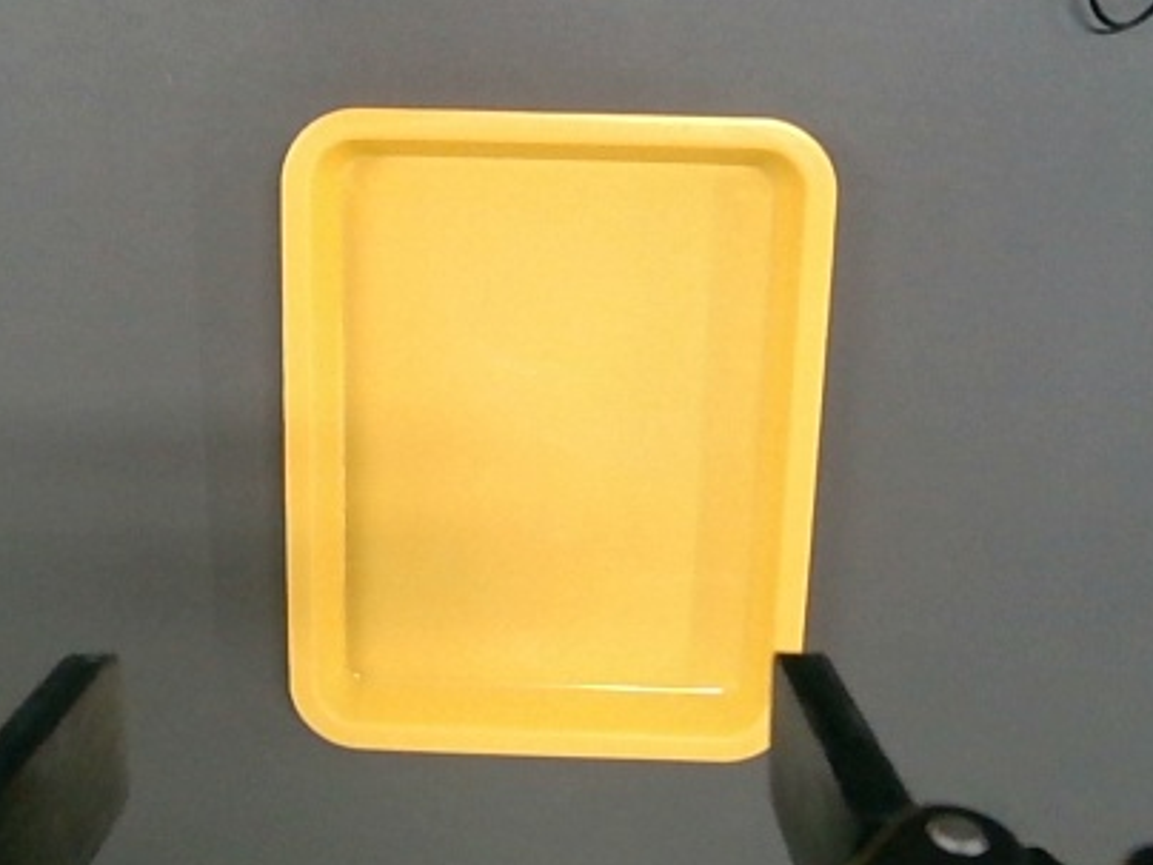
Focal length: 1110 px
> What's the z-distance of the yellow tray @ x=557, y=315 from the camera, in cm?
56.2 centimeters
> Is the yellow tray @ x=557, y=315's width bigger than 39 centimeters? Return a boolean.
False
